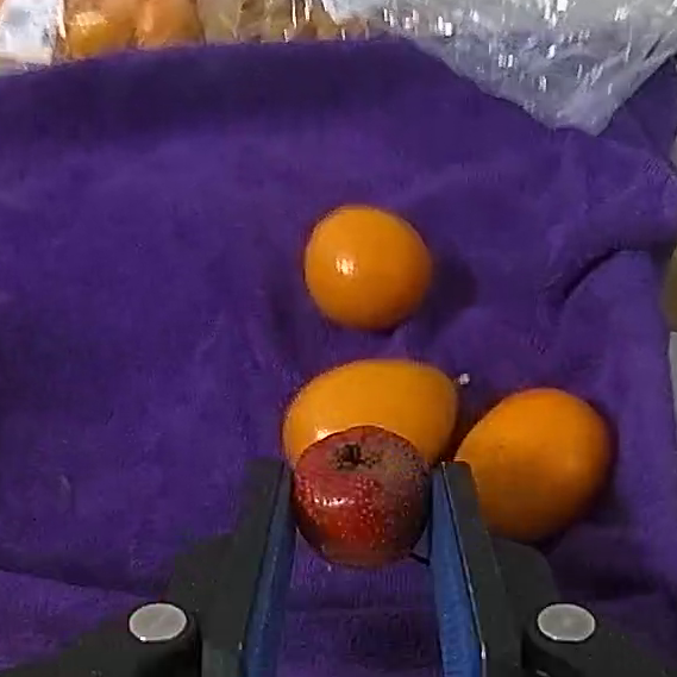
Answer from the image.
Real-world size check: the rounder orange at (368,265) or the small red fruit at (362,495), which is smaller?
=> The small red fruit
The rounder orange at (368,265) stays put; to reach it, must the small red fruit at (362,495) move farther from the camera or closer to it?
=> Farther
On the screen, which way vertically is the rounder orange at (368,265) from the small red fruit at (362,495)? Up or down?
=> Up
